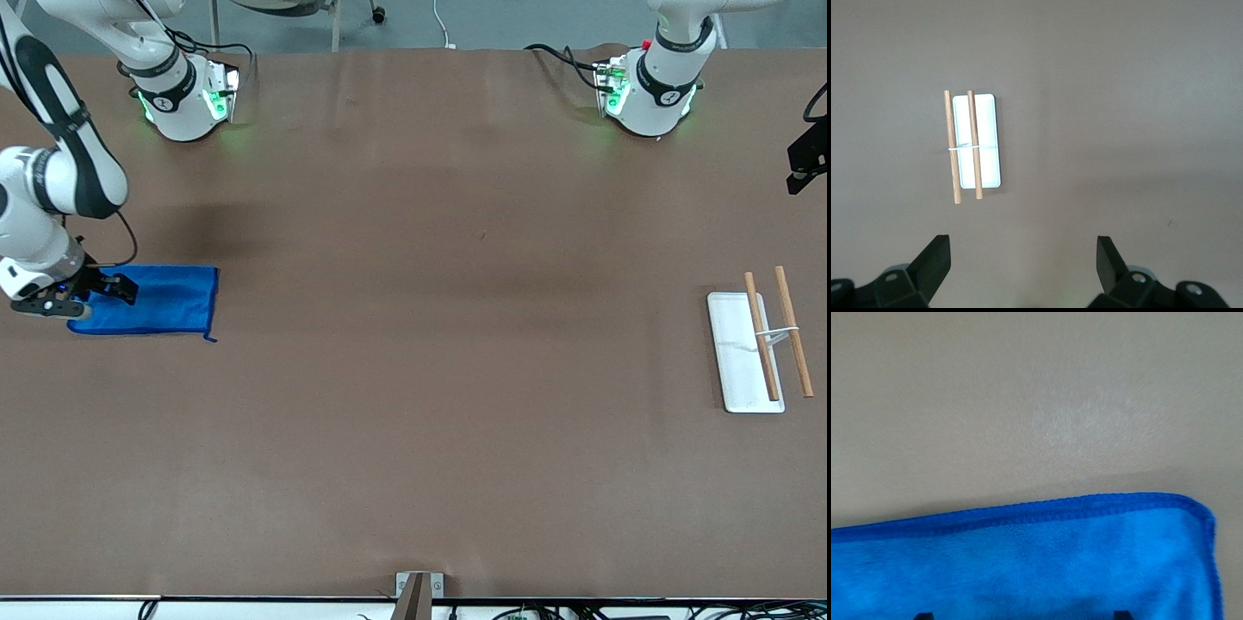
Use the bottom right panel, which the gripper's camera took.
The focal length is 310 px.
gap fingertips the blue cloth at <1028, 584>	1.8cm
